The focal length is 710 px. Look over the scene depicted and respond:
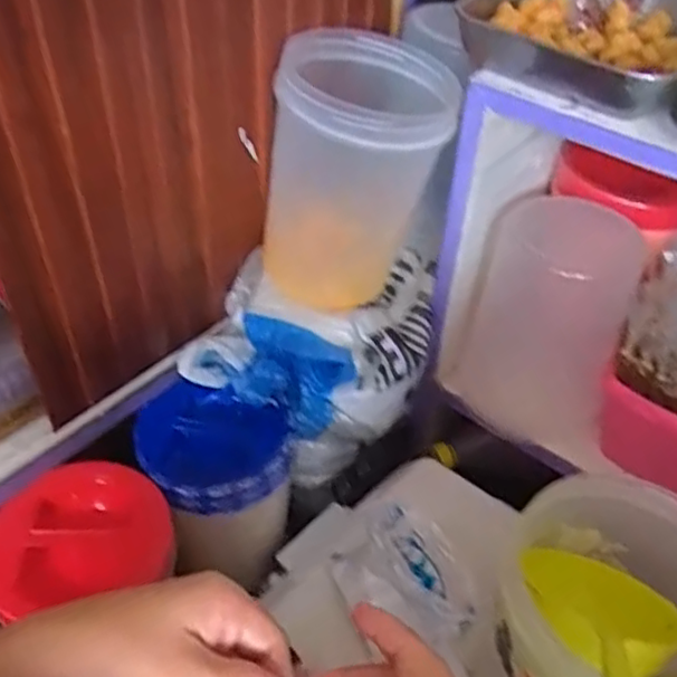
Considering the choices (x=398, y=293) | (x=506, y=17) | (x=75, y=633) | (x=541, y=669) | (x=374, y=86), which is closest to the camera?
(x=75, y=633)

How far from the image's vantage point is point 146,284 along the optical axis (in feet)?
2.356

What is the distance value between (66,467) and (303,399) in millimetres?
252

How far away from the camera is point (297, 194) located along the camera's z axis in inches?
26.59

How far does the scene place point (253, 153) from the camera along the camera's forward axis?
70.7 cm

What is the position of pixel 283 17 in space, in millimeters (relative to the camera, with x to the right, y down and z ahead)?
(-52, -302, 663)

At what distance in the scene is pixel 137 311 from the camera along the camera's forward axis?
735 millimetres

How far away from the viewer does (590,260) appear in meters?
0.747

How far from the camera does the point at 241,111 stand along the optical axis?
69.1 centimetres

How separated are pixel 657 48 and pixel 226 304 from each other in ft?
1.609

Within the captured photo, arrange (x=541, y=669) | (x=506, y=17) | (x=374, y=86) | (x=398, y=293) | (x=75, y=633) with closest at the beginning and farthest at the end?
(x=75, y=633) < (x=541, y=669) < (x=506, y=17) < (x=374, y=86) < (x=398, y=293)

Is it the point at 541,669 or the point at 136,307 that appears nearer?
the point at 541,669

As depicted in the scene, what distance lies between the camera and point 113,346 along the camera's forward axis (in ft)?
2.436

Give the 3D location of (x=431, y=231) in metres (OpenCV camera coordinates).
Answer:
(0.103, -0.117, 0.776)

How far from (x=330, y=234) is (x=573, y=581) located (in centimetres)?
37.9

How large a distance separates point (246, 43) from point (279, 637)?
52.5cm

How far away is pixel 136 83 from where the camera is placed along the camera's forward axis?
0.576 meters

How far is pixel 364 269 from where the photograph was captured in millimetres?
718

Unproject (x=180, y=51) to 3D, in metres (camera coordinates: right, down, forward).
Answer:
(-0.135, -0.245, 0.604)

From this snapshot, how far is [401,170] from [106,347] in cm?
35.5

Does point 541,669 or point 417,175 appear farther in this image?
point 417,175

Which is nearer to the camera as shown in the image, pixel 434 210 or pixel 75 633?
pixel 75 633

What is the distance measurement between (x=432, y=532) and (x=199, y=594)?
363mm
